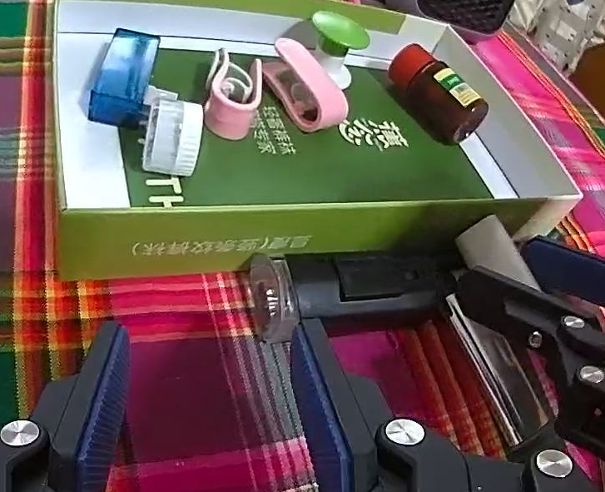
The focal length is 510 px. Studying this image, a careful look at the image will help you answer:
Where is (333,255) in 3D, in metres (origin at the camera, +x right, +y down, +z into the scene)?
(0.010, 0.003, 0.171)

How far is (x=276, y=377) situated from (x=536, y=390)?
11.3 cm

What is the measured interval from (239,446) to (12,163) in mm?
127

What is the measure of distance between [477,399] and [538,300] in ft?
0.17

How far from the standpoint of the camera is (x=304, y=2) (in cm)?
25.5

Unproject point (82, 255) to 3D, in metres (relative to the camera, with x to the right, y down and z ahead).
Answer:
(-0.063, 0.004, 0.139)

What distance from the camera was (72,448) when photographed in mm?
72

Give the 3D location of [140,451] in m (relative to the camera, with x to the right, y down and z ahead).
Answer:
(-0.042, 0.057, 0.128)

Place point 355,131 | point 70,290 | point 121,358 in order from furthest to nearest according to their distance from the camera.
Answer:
point 355,131, point 70,290, point 121,358

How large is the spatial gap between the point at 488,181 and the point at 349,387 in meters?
0.20

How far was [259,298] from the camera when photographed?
0.536 feet

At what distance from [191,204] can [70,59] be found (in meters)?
0.10

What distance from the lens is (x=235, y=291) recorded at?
171 mm

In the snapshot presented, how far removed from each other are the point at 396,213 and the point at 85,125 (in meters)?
0.12

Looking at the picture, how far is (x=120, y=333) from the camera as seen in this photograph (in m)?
0.11

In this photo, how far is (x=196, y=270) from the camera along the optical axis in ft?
0.54

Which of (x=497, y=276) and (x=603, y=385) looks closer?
(x=603, y=385)

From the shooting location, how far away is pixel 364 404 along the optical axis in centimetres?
9.2

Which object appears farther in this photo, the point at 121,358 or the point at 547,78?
the point at 547,78

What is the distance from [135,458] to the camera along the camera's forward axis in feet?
0.41

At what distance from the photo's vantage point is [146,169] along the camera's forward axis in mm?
176

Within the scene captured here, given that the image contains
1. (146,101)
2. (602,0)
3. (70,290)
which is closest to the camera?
(70,290)

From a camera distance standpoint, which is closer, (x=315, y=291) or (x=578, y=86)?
(x=315, y=291)
